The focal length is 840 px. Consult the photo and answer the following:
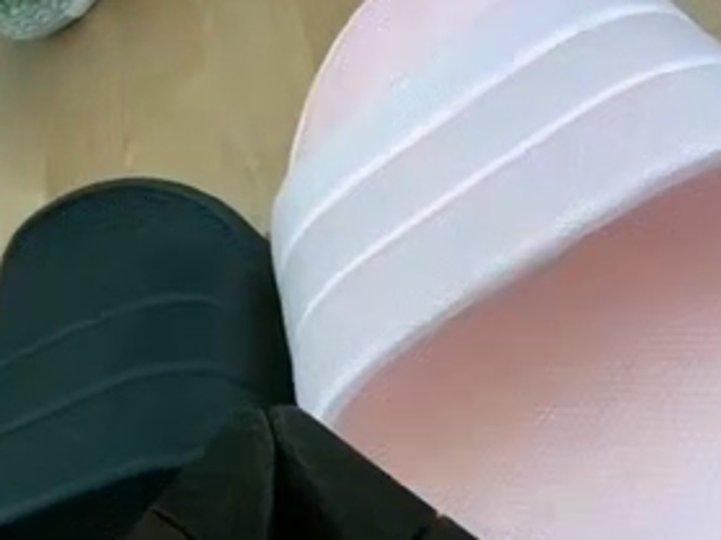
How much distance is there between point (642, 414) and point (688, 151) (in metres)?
0.079

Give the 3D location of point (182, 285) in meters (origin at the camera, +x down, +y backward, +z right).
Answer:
(0.003, -0.185, -0.040)

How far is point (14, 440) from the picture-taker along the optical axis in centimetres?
16.2

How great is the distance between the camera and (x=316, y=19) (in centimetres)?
35.8

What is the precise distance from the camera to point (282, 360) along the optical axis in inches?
6.90

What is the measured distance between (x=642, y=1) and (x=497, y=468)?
0.329 feet

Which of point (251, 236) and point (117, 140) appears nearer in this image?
point (251, 236)

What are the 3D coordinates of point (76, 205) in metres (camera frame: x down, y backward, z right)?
(-0.019, -0.230, -0.081)

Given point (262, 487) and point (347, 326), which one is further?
point (347, 326)

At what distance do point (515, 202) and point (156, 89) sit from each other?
0.276m

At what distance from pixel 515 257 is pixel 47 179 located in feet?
1.007

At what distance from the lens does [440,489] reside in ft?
0.625

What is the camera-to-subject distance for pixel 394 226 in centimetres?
16.0

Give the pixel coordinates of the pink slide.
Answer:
(649, 316)

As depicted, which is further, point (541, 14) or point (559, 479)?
point (559, 479)

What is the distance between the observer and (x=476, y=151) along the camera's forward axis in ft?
0.522

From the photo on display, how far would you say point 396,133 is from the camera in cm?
17.4

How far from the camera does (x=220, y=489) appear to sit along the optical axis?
77mm
